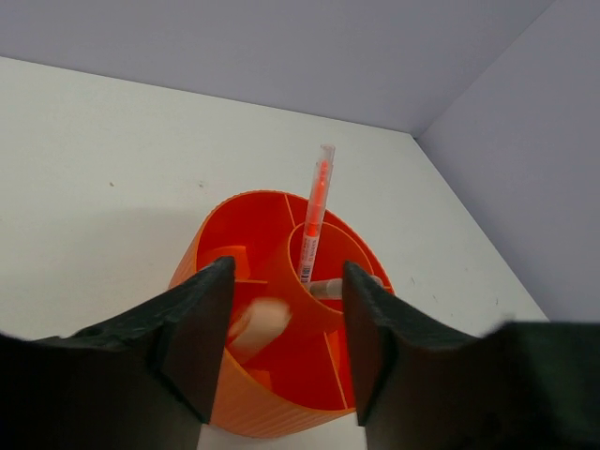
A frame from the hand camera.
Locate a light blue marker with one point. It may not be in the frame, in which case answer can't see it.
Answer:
can't see it
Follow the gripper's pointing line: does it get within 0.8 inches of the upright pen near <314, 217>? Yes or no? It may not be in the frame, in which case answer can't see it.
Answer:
No.
